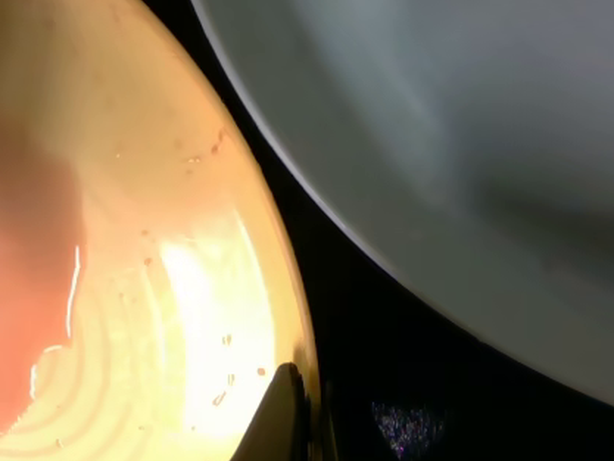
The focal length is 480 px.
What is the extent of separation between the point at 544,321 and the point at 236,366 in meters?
0.057

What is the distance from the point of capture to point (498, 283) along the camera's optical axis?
0.252ft

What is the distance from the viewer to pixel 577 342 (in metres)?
0.075

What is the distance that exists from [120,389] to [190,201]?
48 millimetres

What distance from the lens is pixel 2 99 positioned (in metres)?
0.098

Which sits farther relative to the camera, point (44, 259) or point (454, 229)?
point (44, 259)

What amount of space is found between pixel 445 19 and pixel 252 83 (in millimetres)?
31

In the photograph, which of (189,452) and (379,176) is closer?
(379,176)

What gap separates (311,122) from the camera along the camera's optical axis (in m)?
0.073

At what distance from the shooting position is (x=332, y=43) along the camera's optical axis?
0.246 feet

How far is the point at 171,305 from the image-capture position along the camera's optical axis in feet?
0.322

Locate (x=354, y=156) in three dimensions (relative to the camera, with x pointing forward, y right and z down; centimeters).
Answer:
(7.6, 0.7, -1.2)

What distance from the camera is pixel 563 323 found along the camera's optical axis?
0.249 ft

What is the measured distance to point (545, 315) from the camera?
7.6 cm

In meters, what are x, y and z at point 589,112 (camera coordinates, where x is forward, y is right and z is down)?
(0.071, 0.042, -0.018)

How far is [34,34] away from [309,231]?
0.066 meters

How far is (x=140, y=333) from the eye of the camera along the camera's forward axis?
0.102m

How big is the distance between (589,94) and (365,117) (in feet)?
0.108

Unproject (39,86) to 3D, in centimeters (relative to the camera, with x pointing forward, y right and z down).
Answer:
(9.5, -5.4, -2.9)

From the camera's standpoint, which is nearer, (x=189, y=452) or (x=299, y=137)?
(x=299, y=137)

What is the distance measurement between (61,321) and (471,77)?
0.323 ft
